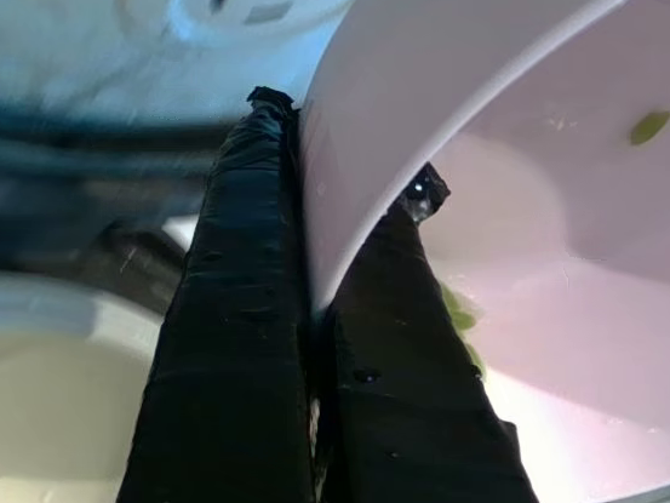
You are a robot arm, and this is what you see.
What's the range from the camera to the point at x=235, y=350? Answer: 3.3 in
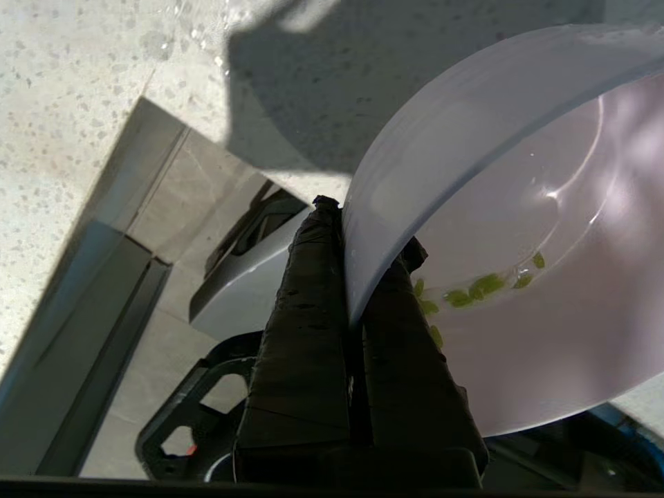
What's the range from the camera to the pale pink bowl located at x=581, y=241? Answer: 6.7 in
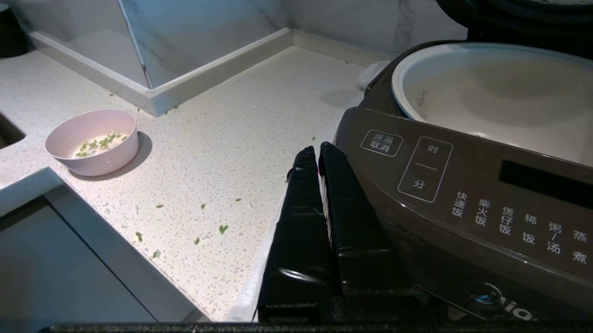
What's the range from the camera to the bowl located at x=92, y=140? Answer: 18.5 in
